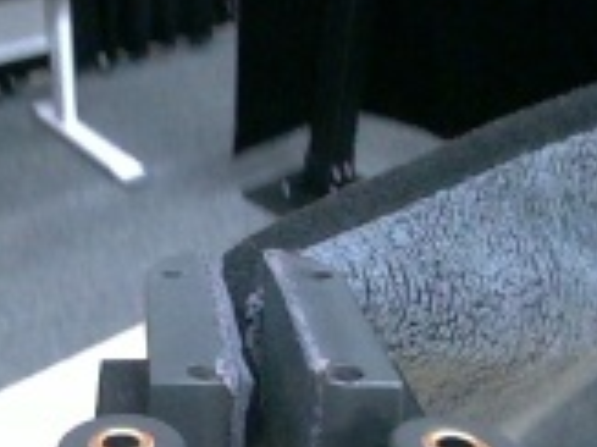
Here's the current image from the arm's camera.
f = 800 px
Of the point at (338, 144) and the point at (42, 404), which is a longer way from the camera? point at (338, 144)
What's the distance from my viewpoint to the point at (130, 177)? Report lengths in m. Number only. 2.06
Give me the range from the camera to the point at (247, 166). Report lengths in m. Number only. 2.20
